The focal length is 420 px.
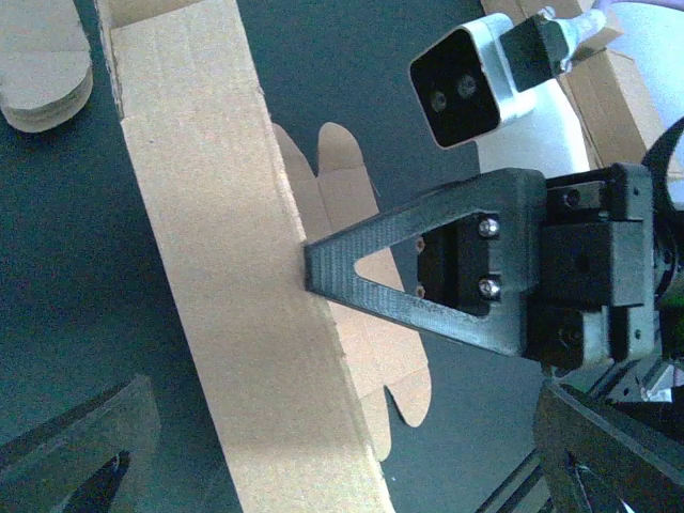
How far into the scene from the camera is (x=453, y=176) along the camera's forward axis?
45.5 centimetres

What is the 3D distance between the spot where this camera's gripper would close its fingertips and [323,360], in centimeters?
4.3

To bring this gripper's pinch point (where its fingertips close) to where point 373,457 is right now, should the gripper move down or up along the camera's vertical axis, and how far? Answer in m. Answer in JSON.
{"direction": "down", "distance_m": 0.033}

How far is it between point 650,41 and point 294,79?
1.753ft

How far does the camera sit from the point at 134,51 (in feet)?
0.456

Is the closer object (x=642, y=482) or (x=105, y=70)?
(x=642, y=482)

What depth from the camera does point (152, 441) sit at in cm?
9.4

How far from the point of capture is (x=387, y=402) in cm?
32.7

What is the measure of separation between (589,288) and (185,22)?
6.25 inches

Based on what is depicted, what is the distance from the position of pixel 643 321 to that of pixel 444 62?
0.119 metres

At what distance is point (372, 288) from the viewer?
13.9 centimetres

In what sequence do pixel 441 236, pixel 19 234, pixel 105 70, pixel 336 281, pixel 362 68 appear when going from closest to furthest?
pixel 336 281
pixel 441 236
pixel 19 234
pixel 105 70
pixel 362 68

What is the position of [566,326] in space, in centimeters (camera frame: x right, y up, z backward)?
(7.2, -2.1, -13.3)

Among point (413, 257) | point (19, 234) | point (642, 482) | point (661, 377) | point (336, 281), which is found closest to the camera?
point (642, 482)

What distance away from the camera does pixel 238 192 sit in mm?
136

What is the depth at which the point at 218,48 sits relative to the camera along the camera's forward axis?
138 millimetres

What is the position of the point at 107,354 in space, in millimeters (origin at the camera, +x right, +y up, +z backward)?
(-134, -54, -237)

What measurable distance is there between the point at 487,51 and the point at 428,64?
0.028 metres

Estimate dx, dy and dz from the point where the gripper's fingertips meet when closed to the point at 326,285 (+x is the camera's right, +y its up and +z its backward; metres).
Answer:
(-0.006, 0.025, -0.040)

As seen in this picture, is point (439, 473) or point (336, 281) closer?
point (336, 281)

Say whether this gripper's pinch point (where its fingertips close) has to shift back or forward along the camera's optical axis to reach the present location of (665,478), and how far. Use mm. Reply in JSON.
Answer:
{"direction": "back", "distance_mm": 38}

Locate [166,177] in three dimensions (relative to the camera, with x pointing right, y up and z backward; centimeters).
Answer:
(-5.8, 2.7, -13.7)

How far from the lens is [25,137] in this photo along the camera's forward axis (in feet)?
0.807

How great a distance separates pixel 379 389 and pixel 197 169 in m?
0.243

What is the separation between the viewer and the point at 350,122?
15.51 inches

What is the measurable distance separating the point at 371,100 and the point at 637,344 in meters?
0.349

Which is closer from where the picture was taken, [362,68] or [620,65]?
[362,68]
